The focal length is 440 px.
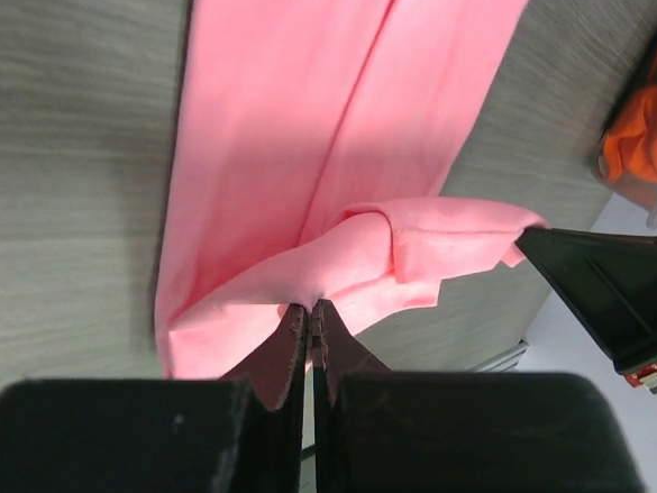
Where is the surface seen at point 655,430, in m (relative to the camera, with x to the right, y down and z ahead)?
(0.508, 0.286, 0.684)

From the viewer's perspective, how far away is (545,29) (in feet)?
0.992

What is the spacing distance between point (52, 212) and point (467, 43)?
0.227 metres

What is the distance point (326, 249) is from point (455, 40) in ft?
0.491

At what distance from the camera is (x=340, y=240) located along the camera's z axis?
0.182 metres

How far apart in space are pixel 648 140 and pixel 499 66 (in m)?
0.276

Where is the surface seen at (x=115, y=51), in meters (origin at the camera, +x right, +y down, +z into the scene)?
(-0.070, -0.064, 0.142)

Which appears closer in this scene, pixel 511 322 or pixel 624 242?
pixel 624 242

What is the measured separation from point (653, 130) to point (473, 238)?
35.7 centimetres

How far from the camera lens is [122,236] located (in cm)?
17.8

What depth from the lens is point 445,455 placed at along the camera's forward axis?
31mm

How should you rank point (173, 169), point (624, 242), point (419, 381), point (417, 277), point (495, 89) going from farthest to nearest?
point (495, 89) → point (624, 242) → point (417, 277) → point (173, 169) → point (419, 381)

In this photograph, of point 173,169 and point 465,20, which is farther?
point 465,20

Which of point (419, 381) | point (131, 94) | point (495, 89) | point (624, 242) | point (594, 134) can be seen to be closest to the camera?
point (419, 381)

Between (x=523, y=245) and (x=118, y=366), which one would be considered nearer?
(x=118, y=366)

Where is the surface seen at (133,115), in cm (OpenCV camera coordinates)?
(-7.0, -4.7, 15.6)

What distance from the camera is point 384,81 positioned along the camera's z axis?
0.728ft

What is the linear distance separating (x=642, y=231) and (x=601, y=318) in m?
0.543

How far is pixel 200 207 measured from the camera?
18.8 cm

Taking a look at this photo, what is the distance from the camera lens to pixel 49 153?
0.477 ft

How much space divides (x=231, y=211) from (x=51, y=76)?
0.283ft

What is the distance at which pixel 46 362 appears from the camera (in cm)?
18.4

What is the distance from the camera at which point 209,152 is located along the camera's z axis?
0.585ft
